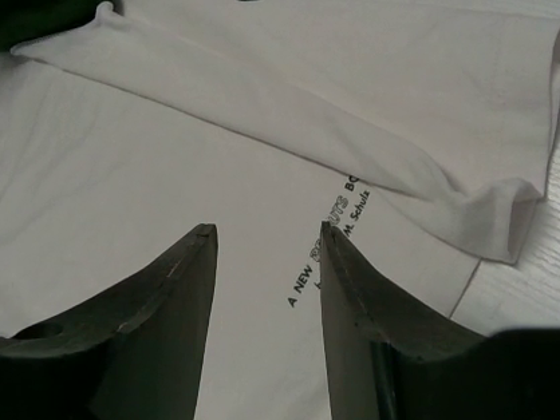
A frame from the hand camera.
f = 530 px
### checking depth order, the point at [178, 413] or the point at [513, 257] nearer the camera?
[A] the point at [513, 257] [B] the point at [178, 413]
[B] the point at [178, 413]

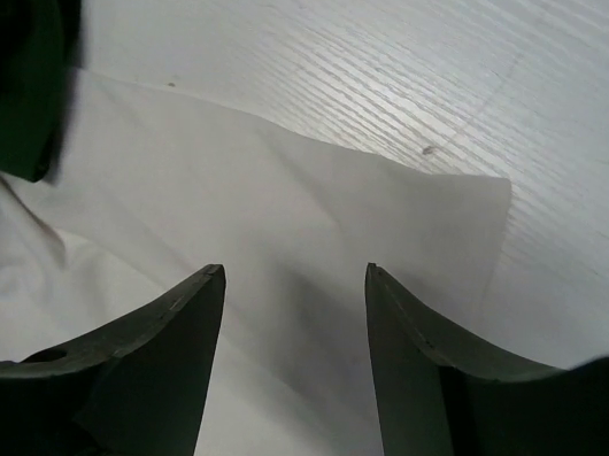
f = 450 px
### checking depth order, the point at [272, 353] or the point at [594, 350] nearer the camera?
[A] the point at [272, 353] [B] the point at [594, 350]
[B] the point at [594, 350]

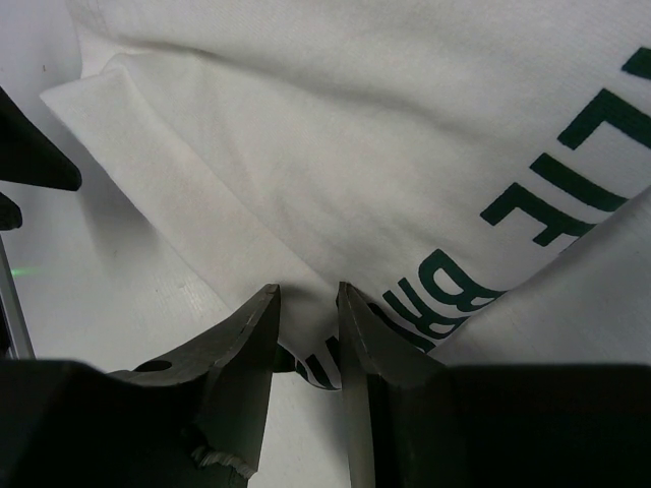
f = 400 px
### checking depth order, the point at [51, 252] or the point at [304, 411] nearer the camera?
[A] the point at [304, 411] [B] the point at [51, 252]
[A] the point at [304, 411]

